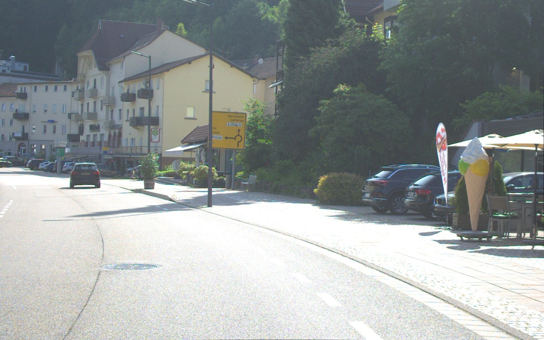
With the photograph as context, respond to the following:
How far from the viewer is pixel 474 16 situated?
3972cm

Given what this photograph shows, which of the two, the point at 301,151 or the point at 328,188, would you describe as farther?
the point at 301,151

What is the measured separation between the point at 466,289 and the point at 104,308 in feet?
14.2

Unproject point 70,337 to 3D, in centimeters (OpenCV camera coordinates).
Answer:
(-170, 145, 826)

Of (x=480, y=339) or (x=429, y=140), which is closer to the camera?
(x=480, y=339)

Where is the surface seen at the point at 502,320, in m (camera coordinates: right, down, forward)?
(2.22, 1.47, 9.29)

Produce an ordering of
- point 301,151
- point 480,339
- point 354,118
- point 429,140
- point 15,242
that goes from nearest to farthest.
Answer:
point 480,339 → point 15,242 → point 354,118 → point 429,140 → point 301,151

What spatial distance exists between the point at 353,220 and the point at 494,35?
16.1 metres

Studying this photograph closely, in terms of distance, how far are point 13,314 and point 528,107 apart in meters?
28.0

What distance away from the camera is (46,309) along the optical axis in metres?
9.76

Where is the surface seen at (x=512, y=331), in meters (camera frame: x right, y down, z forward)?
(2.16, 1.46, 8.62)

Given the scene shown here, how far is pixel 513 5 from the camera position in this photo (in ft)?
124

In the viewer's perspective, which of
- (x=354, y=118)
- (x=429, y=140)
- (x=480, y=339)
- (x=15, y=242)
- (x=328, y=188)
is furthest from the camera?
(x=429, y=140)

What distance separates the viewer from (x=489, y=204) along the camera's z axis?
23.7m

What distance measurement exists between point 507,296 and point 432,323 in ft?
7.42

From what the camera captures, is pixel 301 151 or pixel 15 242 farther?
pixel 301 151

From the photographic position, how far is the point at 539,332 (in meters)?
8.64

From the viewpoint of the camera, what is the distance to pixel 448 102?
135 ft

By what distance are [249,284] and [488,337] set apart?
4.16m

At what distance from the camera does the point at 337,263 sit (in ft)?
47.4

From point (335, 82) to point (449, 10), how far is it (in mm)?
6806

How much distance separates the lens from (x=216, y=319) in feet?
30.5

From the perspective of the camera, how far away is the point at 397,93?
45.7 metres
